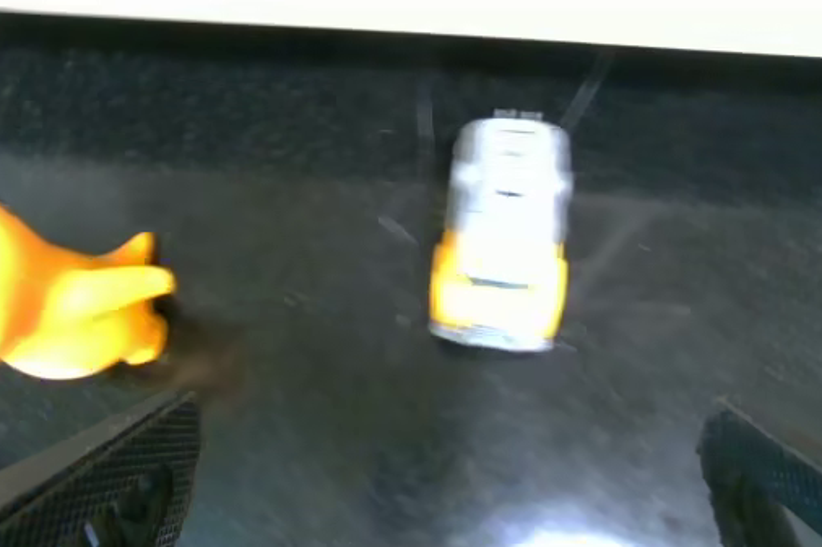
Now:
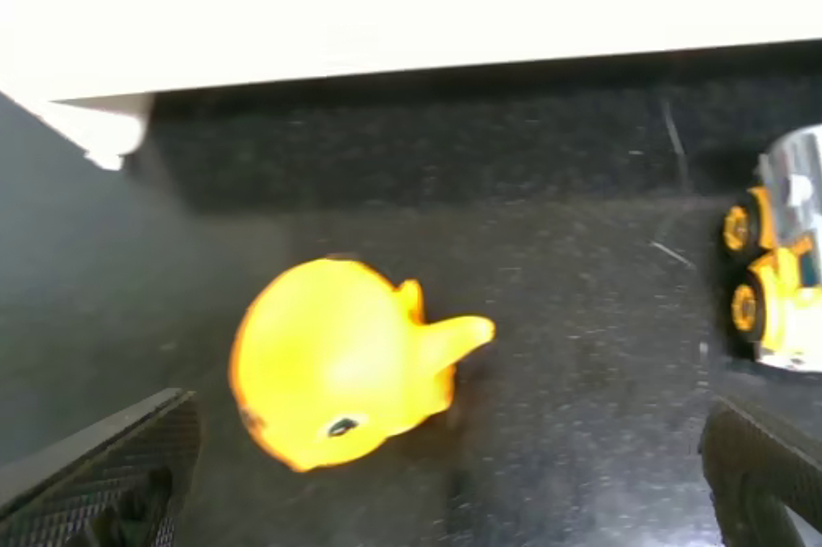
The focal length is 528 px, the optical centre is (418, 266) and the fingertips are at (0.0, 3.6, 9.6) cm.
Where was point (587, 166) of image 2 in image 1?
[338, 140]
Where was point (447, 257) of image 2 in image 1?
[189, 214]
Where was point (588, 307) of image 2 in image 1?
[309, 274]
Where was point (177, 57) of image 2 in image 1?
out of view
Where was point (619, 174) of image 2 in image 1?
[366, 150]
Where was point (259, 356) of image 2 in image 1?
out of view
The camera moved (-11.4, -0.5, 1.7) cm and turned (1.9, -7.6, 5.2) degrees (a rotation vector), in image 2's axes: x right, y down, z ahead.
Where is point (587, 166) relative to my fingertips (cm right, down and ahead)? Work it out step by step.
Match in image 1: (338, 140)
Lens distortion: small
Corrected for the turn = (338, 140) rotated by (-1.9, 7.6, -5.2) degrees = (399, 164)
Disparity in x = 399 − 587 = -188 px
Pixels from centre = 399 − 418 = -19 px
Depth = (focal length × move right − pixels from centre × move ahead) ÷ disparity = (528 × (-11.4) − (-19) × 1.7) ÷ (-188) = (-6019.2 − (-32.3)) ÷ (-188) = -5986.9 ÷ (-188) = 31.8 cm
Right of the camera = (x − centre x) × depth ÷ focal length = (587 − 418) × 31.8 ÷ 528 = 10.2 cm
Down from the camera = (y − centre y) × depth ÷ focal length = (166 − 266) × 31.8 ÷ 528 = -6.0 cm
Offset = (right, down, depth) − fingertips = (10.2, -6.0, 31.8) − (0.0, 3.6, 9.6) = (10.2, -9.6, 22.2) cm
Between the fingers? no
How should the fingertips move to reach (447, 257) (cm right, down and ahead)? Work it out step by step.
Match in image 1: (189, 214)
Lens distortion: small
Corrected for the turn = (189, 214) rotated by (-1.9, 7.6, -5.2) degrees = (266, 250)
Disparity in x = 266 − 447 = -181 px
Pixels from centre = 266 − 418 = -152 px
Depth = (focal length × move right − pixels from centre × move ahead) ÷ disparity = (528 × (-11.4) − (-152) × 1.7) ÷ (-181) = (-6019.2 − (-258.4)) ÷ (-181) = -5760.8 ÷ (-181) = 31.8 cm
Right of the camera = (x − centre x) × depth ÷ focal length = (447 − 418) × 31.8 ÷ 528 = 1.7 cm
Down from the camera = (y − centre y) × depth ÷ focal length = (257 − 266) × 31.8 ÷ 528 = -0.5 cm
Offset = (right, down, depth) − fingertips = (1.7, -0.5, 31.8) − (0.0, 3.6, 9.6) = (1.7, -4.1, 22.2) cm
Between the fingers? no
